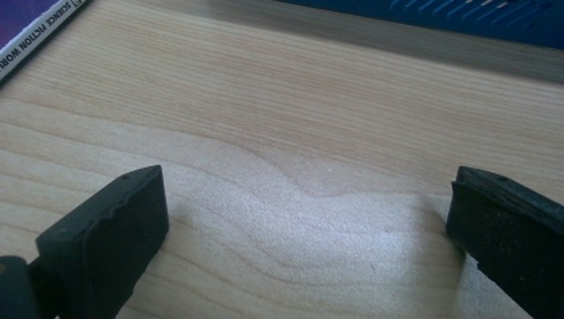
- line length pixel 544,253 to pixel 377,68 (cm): 9.0
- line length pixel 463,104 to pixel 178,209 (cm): 11.7
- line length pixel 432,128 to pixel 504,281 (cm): 6.1
